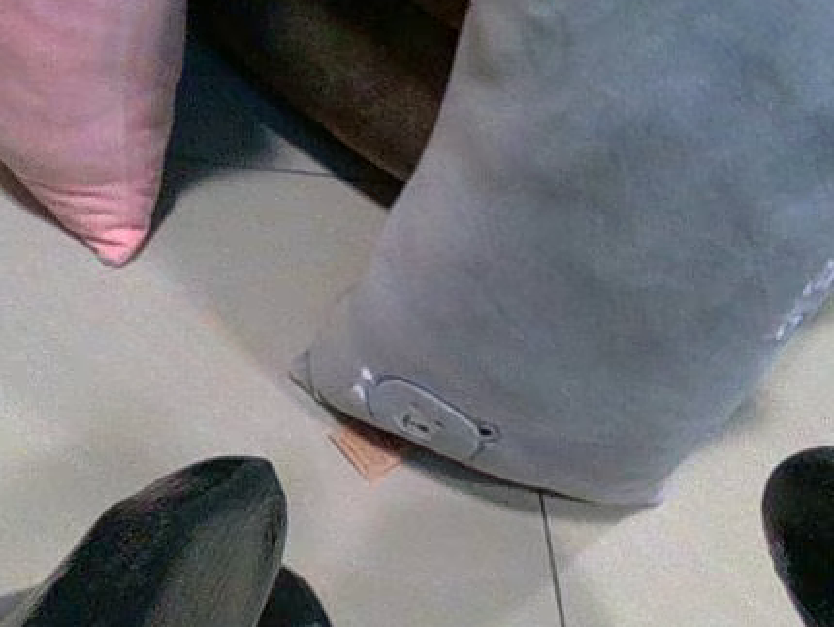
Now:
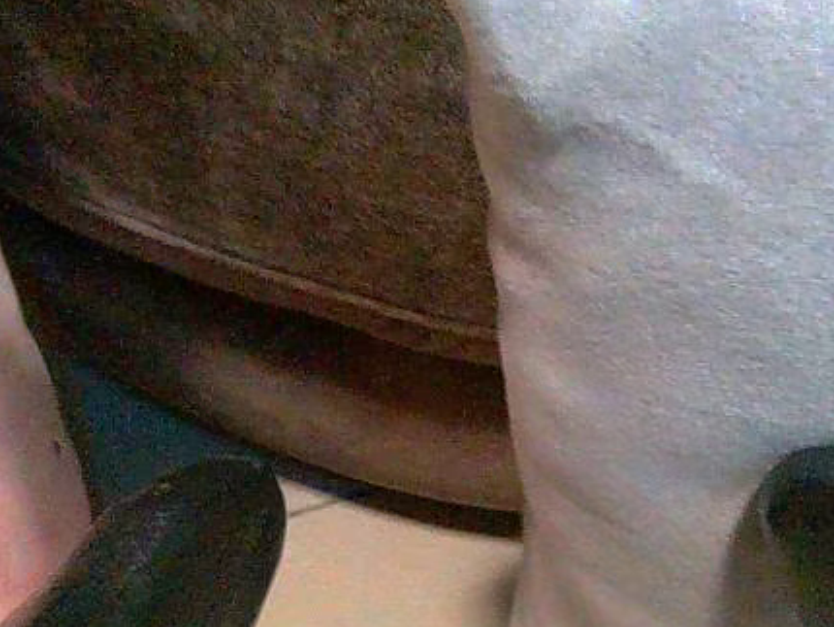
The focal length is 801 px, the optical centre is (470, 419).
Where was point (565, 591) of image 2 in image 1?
[470, 30]
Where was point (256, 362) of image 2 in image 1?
[327, 15]
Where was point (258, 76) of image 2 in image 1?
out of view
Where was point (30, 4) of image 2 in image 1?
out of view
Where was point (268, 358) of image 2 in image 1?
[336, 14]
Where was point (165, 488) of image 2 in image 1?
on the gripper
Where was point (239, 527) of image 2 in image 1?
on the gripper
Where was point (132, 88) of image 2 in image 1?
out of view
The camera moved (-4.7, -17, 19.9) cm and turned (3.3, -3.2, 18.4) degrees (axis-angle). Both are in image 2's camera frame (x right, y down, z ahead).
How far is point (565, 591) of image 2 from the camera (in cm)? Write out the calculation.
Same point in image 1: (470, 30)
Lens distortion: small
Without the rotation = (470, 30) rotated by (-3.3, 3.2, -18.4) degrees = (401, 98)
Disparity in y = 98 - 591 = -493 px
Pixels from centre = 98 - 419 = -321 px
Depth = (focal length * move down - pixels from centre * move ahead) / disparity = (801 * (-17) - (-321) * 19.9) / (-493) = (-13617 - (-6387.9)) / (-493) = -7229.1 / (-493) = 14.7 cm
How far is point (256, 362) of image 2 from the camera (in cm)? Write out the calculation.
Same point in image 1: (327, 15)
Lens distortion: small
Without the rotation = (327, 15) rotated by (-3.3, 3.2, -18.4) degrees = (267, 131)
Disparity in y = 131 - 362 = -231 px
Pixels from centre = 131 - 419 = -288 px
Depth = (focal length * move down - pixels from centre * move ahead) / disparity = (801 * (-17) - (-288) * 19.9) / (-231) = (-13617 - (-5731.2)) / (-231) = -7885.8 / (-231) = 34.1 cm
